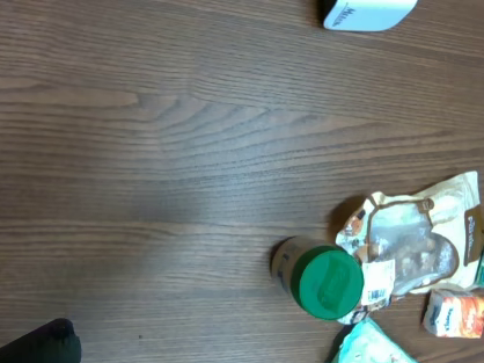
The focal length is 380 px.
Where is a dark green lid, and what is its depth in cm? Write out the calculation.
Position in the image: (327, 274)
Edge pixels: (296, 267), (359, 298)
Apparent span = √((359 - 296)² + (298 - 267)²) = 70 px
Actual span ≈ 6.7 cm
Distance from the camera = focal length × actual span / apparent span = 380 × 6.7 / 70 = 36.4 cm
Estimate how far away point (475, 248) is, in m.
0.48
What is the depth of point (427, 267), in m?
0.44
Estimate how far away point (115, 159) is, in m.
0.35
